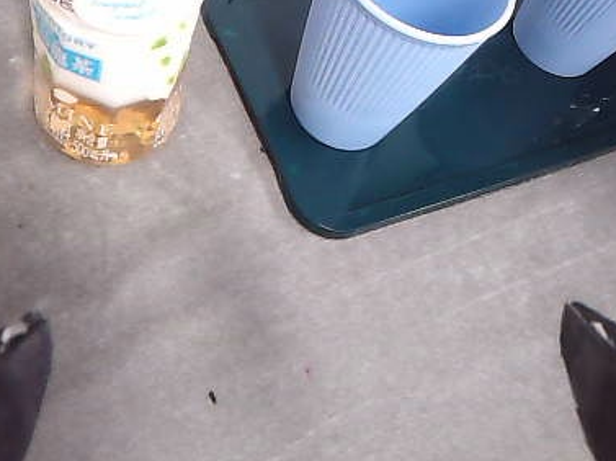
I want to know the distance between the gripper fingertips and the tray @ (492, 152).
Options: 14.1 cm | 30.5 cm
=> 30.5 cm
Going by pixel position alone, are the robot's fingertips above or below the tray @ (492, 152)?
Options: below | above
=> below
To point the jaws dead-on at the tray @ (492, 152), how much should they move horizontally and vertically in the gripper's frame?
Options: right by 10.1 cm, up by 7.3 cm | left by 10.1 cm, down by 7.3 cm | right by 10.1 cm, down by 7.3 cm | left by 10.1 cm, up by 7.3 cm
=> right by 10.1 cm, down by 7.3 cm
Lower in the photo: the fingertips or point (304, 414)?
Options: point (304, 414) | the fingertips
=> point (304, 414)
